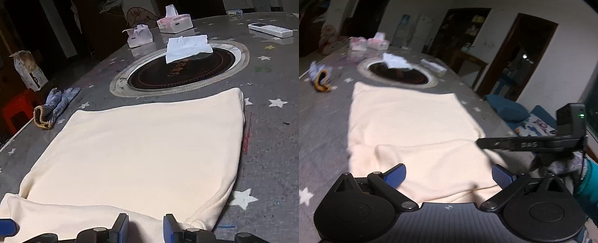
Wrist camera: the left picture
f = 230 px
**How far is the remote at (270, 30) from the round black hob at (183, 71)?**
29.0 cm.

**How far is the blue glove at (55, 100) from the white tissue at (185, 46)?**
35.5 cm.

**How far is the spot at (77, 74) from the spot at (53, 109)?**
352.2 cm.

**How far is the spot at (4, 23) from the spot at (98, 26)?**
181.1 cm.

**How far is the spot at (194, 84) from the spot at (53, 13)?**
505.6 cm.

**How far off is the remote at (270, 30) from whoever took this picture?**
52.1 cm.

